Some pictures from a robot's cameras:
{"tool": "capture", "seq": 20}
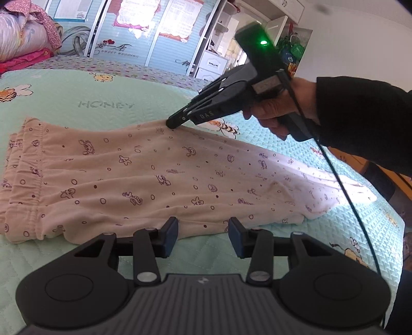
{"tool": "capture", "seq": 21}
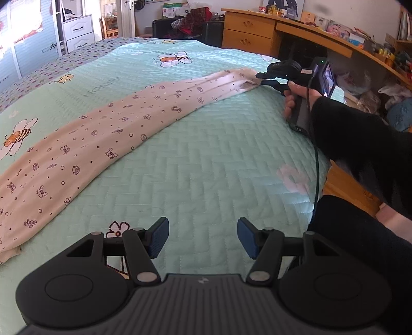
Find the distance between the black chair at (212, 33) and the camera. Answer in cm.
It's about 116.0 centimetres away.
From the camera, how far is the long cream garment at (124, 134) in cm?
Close to 26.1 centimetres.
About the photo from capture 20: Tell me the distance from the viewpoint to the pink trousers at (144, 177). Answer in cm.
18.1 centimetres.
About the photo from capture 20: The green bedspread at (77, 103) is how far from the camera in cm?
About 31.2 centimetres from the camera.
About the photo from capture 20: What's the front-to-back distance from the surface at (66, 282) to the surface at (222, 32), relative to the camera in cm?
The surface at (222, 32) sits 213.9 centimetres further back.
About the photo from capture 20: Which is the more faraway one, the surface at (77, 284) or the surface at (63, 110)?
My answer is the surface at (63, 110).
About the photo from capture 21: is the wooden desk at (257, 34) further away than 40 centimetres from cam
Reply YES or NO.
YES
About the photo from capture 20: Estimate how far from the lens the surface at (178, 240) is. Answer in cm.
15.4 centimetres or so.
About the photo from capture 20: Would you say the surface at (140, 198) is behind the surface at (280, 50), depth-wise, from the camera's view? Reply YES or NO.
NO
